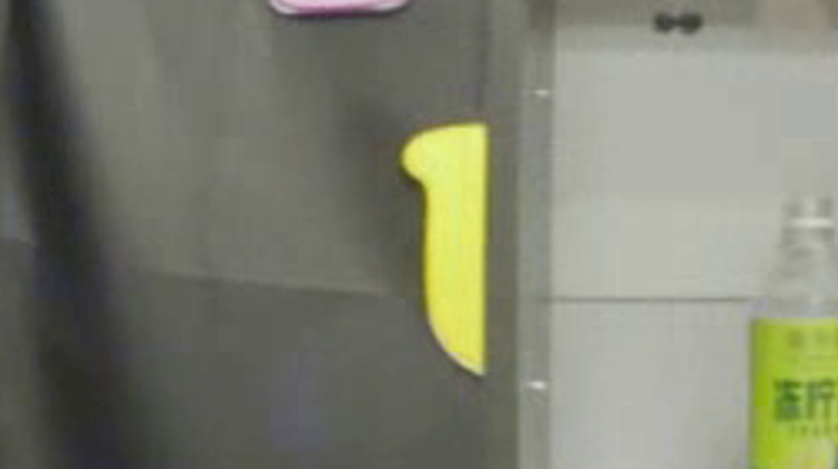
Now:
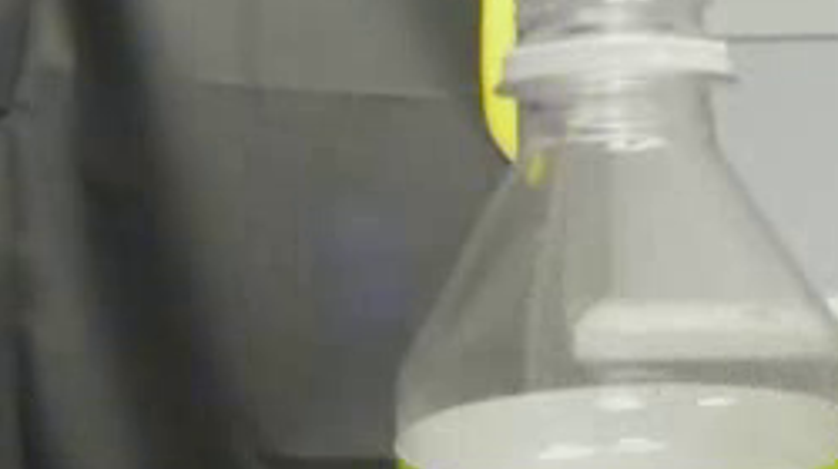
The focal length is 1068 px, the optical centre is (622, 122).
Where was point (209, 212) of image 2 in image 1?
[163, 392]
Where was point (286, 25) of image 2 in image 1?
[239, 213]
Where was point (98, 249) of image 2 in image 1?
[56, 419]
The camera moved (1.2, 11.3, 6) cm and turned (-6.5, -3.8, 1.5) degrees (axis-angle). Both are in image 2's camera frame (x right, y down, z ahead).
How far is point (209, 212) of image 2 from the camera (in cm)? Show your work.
Match in image 1: (163, 392)
Lens distortion: too large to triangulate
Depth by eye ≈ 103.5 cm
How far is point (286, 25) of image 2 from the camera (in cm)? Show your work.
Match in image 1: (239, 213)
Lens distortion: too large to triangulate
Depth by eye ≈ 109.8 cm
